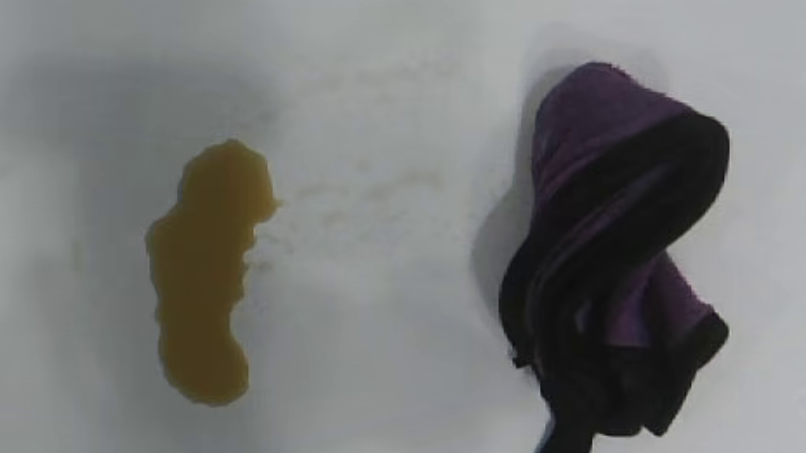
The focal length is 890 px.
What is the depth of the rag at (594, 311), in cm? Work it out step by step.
Physical size ≈ 5.7 cm
Opposite edges: (499, 311), (714, 311)
Apparent size = 714 − 499 = 215 px
Depth = focal length × physical size / apparent size = 890 × 5.7 / 215 = 23.6 cm
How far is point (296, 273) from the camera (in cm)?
29.2
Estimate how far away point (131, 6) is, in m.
0.304
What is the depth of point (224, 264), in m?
0.299
